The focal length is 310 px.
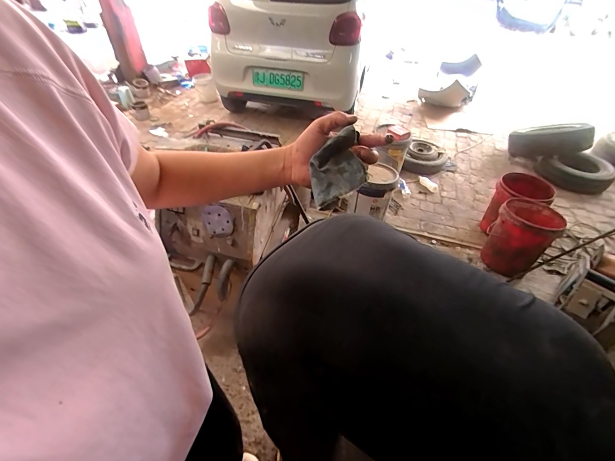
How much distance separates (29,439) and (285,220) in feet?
4.28

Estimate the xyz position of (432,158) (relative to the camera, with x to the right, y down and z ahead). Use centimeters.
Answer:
(97.9, -56.9, 241.2)

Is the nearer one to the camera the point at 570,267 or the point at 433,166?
the point at 570,267

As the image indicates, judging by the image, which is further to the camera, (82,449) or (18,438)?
(82,449)

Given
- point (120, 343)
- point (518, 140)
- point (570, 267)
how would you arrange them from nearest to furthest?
point (120, 343) < point (570, 267) < point (518, 140)

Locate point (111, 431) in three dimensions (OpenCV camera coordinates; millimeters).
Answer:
(-142, 146, 222)

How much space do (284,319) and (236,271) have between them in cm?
70.8

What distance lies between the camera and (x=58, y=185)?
0.19 meters

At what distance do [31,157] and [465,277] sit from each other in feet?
1.64

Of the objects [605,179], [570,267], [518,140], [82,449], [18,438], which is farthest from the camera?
[518,140]

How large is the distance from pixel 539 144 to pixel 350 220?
2.39 m

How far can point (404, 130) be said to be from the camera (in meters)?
2.15

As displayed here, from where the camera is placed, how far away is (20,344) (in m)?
0.17

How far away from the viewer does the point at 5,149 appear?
0.543 feet

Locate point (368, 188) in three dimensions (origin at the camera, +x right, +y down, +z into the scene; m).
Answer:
(0.360, -0.248, 1.810)

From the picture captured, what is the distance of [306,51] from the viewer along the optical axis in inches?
98.55

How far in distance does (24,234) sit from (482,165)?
293.0 cm

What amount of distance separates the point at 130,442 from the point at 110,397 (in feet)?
0.20

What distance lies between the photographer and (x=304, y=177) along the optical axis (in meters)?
0.44

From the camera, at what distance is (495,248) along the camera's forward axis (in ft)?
5.68

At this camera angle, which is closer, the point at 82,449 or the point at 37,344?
the point at 37,344

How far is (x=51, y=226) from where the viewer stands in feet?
0.59

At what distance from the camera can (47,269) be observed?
0.584ft
